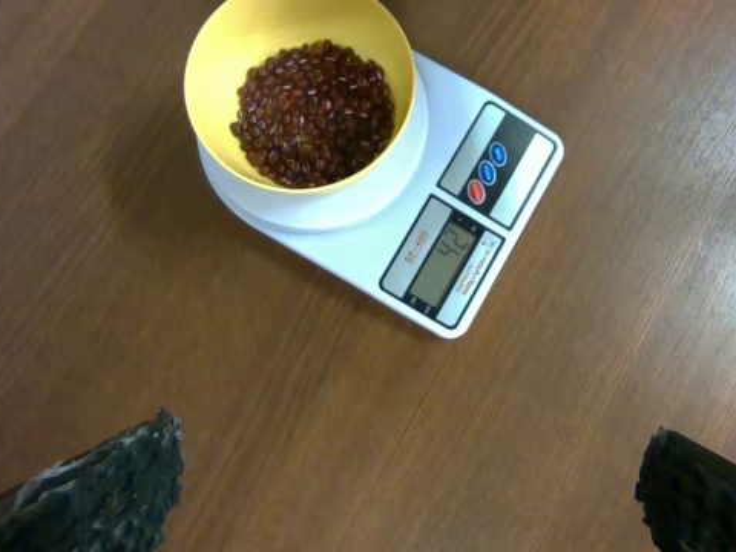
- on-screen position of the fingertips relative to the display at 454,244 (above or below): below
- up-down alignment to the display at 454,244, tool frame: down: 4.8 cm
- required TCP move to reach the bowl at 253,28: left: 9.4 cm, up: 7.5 cm, forward: 24.3 cm
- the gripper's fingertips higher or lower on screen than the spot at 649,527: higher
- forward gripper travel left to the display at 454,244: 22.0 cm
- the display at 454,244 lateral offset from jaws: right: 2.2 cm
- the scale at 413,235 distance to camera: 31.0 cm
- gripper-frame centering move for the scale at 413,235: left: 0.4 cm, down: 4.1 cm
